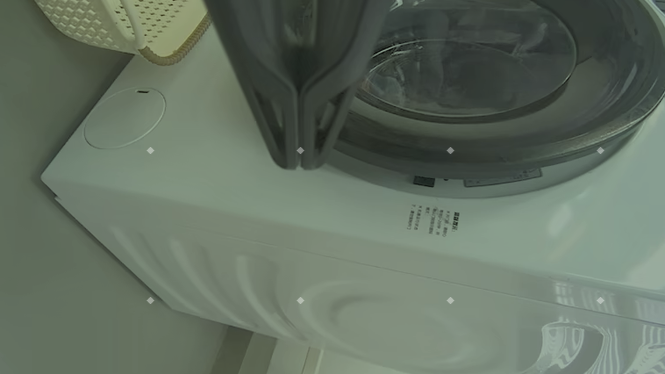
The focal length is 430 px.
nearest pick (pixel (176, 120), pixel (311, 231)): pixel (311, 231)
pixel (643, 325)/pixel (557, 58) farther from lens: pixel (557, 58)
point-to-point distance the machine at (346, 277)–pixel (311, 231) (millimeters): 84
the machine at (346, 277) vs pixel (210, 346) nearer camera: machine at (346, 277)
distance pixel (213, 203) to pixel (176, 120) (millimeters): 133
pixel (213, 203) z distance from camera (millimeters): 414
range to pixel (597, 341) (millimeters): 400
